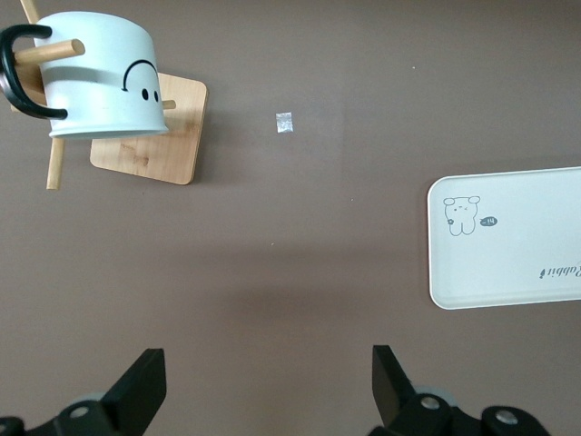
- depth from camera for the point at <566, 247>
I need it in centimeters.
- approximately 58.0 cm
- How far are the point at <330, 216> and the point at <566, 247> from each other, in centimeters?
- approximately 39.8 cm
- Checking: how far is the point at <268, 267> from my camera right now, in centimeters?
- approximately 58.1 cm
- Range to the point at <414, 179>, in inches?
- approximately 22.3 in
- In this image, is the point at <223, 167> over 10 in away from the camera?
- yep
